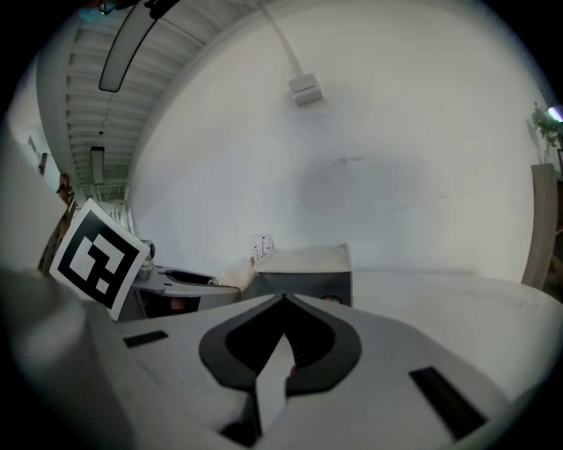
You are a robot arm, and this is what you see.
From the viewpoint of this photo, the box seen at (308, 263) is 31.3 centimetres away.
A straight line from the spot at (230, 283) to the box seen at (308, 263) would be 19.6 centimetres long.
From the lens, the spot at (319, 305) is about 8.2 centimetres away.
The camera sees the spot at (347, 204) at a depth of 34.4 centimetres.
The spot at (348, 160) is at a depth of 32.2 centimetres.
